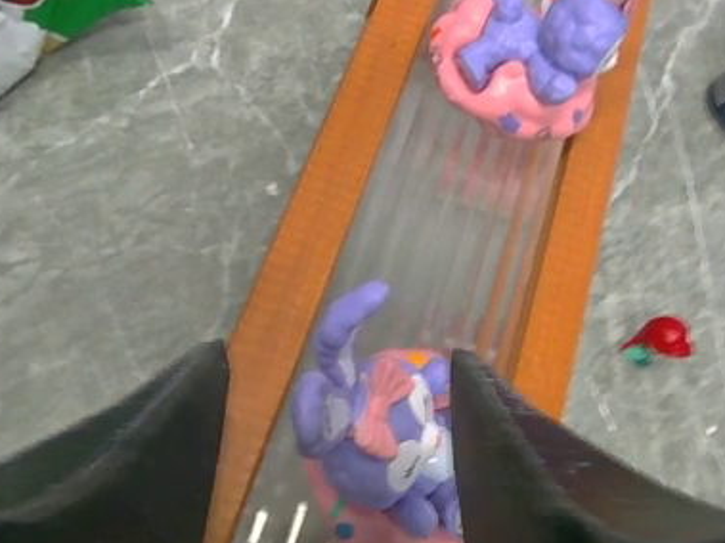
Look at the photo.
Is the point at column 483, row 188 farther from the camera than the point at column 60, row 465, or is it the other way around?

the point at column 483, row 188

Estimate the extra distance from the camera to the point at column 90, row 155 compared with the point at column 419, row 186. Use inches.

10.8 inches

Estimate how far from the lens the point at column 578, row 387 is. Use inches.

22.7 inches

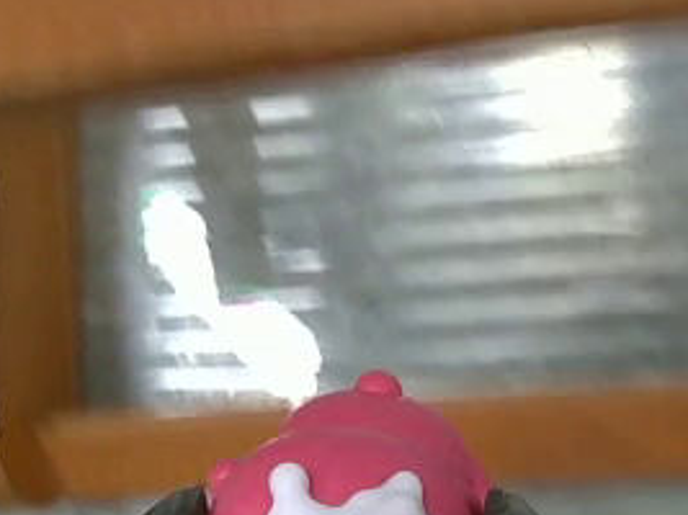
Is the point at column 351, row 348 farther from the camera than the point at column 163, row 24, or is it the other way around?

the point at column 351, row 348

Estimate the extra distance from the camera to the point at column 76, row 315 compared with the point at column 341, row 500. Use inches.

5.7 inches

Estimate how far from the lens the point at column 498, row 387 is. Use inches.

9.4 inches

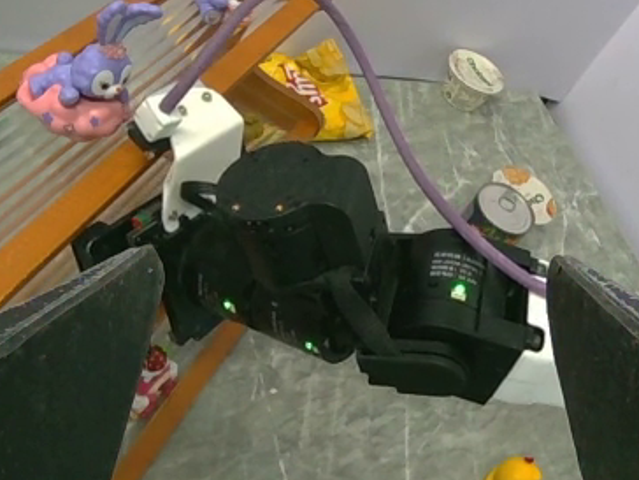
Is the point at column 366, row 313 farther from the camera than the point at column 186, row 181, or is it the other way around?

the point at column 186, row 181

Estimate the extra distance from the camera to the point at column 360, row 417 compared with the point at column 164, row 208. Use inches.

11.6 inches

Estimate how far from the lens the point at column 604, row 196 is. Use inches.

42.7 inches

